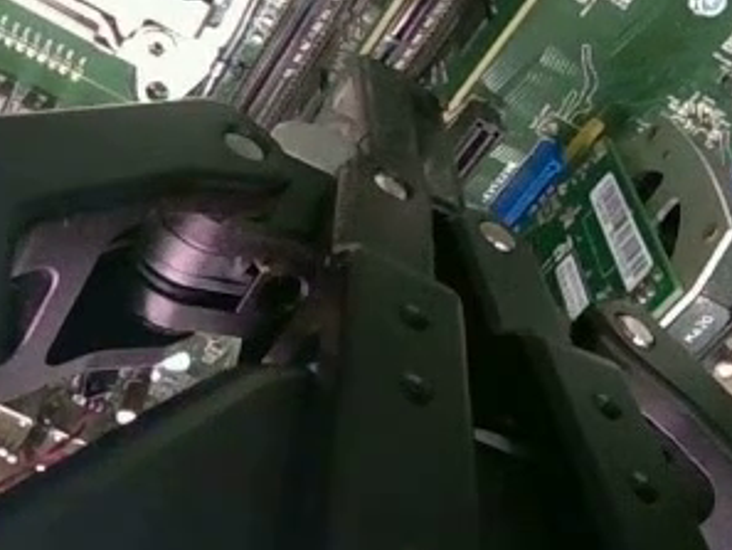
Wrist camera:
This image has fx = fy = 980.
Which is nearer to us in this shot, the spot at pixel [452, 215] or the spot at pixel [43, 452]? spot at pixel [452, 215]
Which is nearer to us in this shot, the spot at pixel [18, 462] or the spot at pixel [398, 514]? spot at pixel [398, 514]
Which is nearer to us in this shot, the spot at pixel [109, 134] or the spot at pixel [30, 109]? spot at pixel [109, 134]
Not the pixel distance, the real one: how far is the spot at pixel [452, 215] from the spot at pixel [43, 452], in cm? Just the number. 17.8
